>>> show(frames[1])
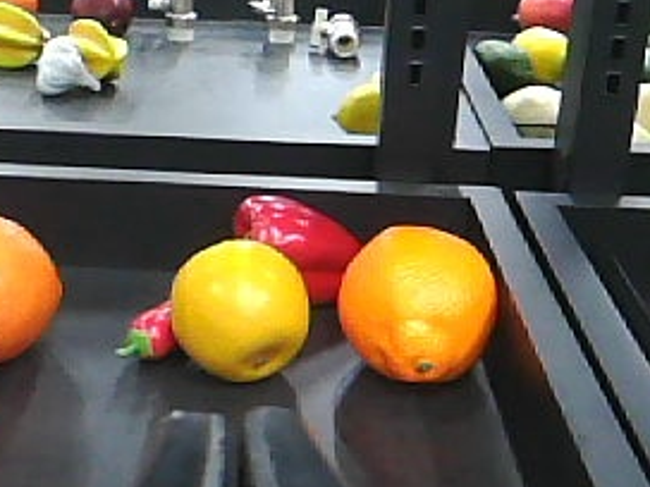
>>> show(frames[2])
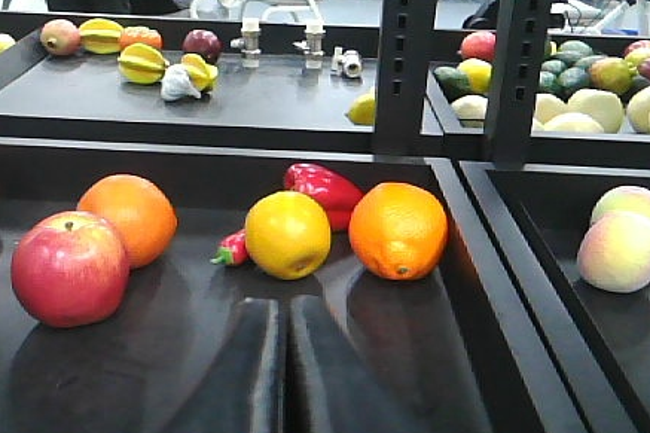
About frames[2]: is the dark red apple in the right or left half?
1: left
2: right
1

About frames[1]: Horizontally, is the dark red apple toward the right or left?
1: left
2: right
1

